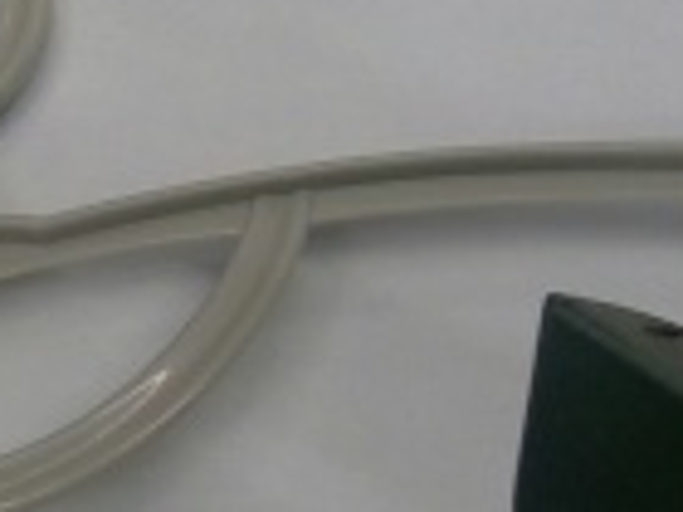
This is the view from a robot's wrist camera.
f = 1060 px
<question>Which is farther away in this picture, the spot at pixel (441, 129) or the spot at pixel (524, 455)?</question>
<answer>spot at pixel (441, 129)</answer>
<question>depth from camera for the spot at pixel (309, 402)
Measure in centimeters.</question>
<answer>17.6</answer>
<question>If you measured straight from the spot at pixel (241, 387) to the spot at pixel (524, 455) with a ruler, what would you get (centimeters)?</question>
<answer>7.3</answer>
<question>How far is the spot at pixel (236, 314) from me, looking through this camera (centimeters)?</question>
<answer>17.2</answer>
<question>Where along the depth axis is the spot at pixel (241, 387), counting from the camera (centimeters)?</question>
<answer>17.6</answer>
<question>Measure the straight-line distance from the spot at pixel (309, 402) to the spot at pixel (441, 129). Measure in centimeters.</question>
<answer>5.5</answer>
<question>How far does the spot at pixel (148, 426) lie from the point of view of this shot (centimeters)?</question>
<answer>17.0</answer>
